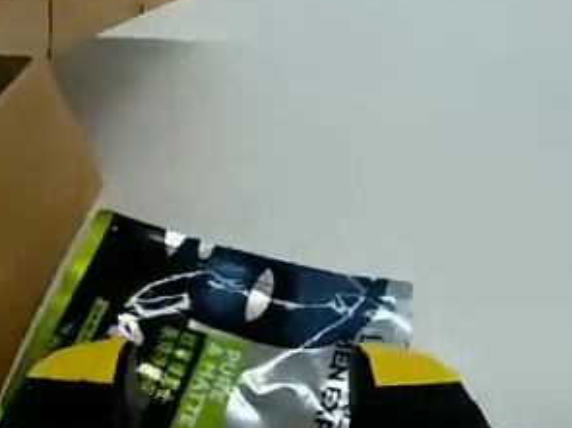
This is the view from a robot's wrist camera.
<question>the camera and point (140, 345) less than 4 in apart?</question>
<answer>Nope.</answer>
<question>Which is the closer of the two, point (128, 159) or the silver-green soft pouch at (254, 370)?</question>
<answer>silver-green soft pouch at (254, 370)</answer>
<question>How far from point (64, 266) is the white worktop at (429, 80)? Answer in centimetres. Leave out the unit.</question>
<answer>25.8</answer>
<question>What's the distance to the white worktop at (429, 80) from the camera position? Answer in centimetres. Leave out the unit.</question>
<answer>26.8</answer>
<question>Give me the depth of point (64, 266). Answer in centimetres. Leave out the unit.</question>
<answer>18.2</answer>
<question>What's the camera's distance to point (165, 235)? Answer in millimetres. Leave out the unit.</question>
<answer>192</answer>
